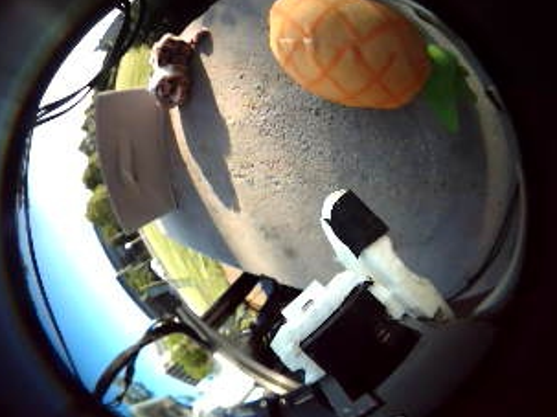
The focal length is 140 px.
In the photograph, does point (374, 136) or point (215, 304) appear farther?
point (215, 304)

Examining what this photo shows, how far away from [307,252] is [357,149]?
14.3 centimetres

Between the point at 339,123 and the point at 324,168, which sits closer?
the point at 339,123

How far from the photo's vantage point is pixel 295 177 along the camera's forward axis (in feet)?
0.489

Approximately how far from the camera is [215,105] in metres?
0.151

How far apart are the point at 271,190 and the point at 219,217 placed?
0.463 ft

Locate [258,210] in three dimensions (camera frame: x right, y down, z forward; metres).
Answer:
(-0.029, 0.003, 0.198)

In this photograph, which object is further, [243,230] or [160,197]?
[160,197]

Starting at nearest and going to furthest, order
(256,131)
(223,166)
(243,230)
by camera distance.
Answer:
(256,131) < (223,166) < (243,230)

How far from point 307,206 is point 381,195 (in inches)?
3.07

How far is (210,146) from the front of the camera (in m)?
0.186

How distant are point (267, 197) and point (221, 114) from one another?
0.128m

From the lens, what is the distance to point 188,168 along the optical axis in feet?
0.782

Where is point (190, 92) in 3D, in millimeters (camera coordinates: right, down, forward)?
(-142, -192, 159)

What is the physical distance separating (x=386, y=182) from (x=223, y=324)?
48.5 centimetres

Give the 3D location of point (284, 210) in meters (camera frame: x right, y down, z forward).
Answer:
(0.007, 0.002, 0.177)

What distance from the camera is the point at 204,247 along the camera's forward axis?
1.231ft

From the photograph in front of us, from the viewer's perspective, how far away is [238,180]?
191 mm

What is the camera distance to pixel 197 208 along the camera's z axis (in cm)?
28.8

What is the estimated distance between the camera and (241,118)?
145 mm

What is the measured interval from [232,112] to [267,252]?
0.716 ft

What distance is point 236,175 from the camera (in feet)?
0.615

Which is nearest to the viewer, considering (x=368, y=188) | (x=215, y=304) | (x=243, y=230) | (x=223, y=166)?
(x=368, y=188)
